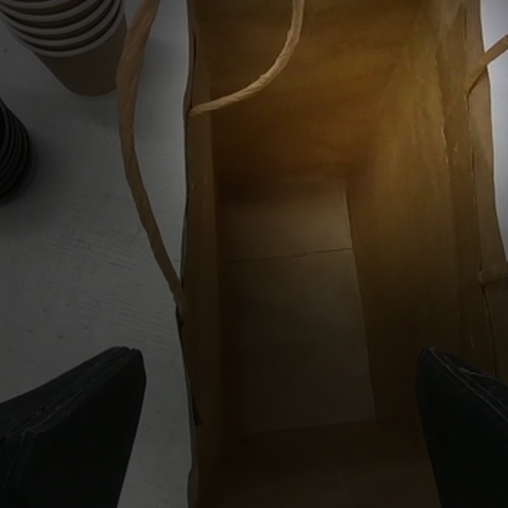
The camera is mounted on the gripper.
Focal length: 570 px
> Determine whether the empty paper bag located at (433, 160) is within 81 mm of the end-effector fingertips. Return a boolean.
false
